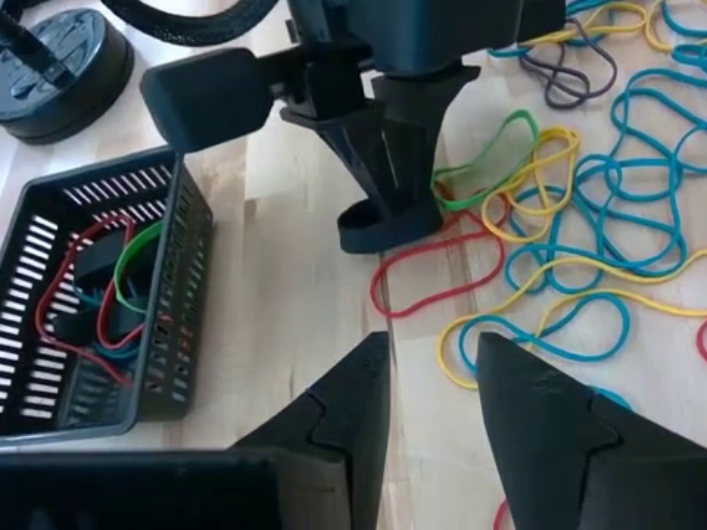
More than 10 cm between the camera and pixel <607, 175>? Yes
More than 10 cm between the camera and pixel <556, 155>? Yes
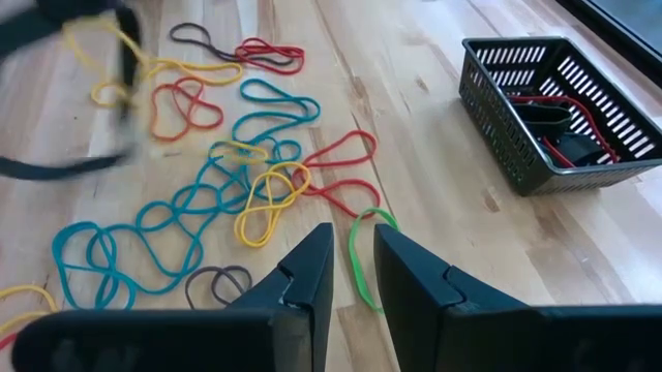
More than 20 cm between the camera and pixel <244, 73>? Yes
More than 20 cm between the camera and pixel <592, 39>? Yes
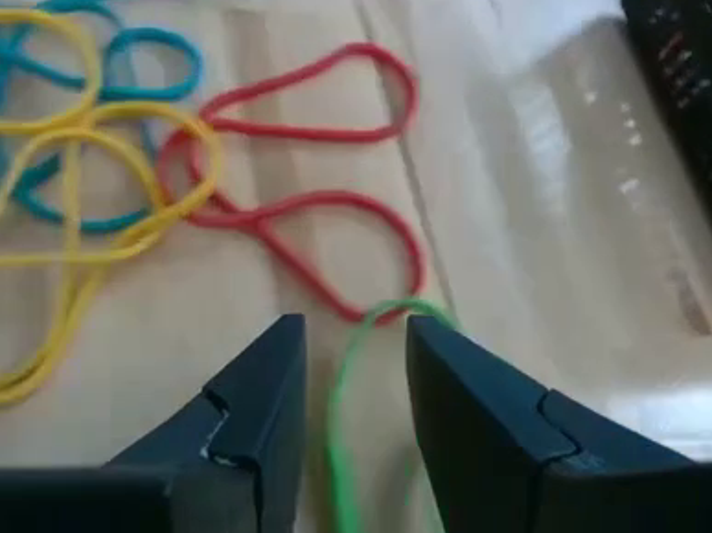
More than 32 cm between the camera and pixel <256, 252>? No
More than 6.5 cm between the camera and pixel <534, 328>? Yes
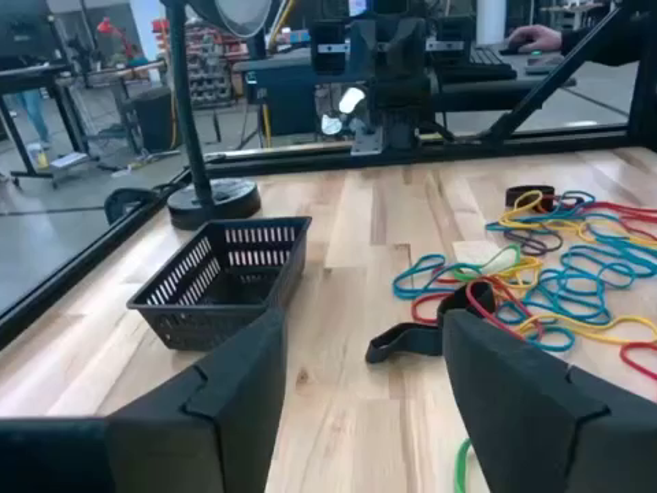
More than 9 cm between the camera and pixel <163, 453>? No
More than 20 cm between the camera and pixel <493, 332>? No
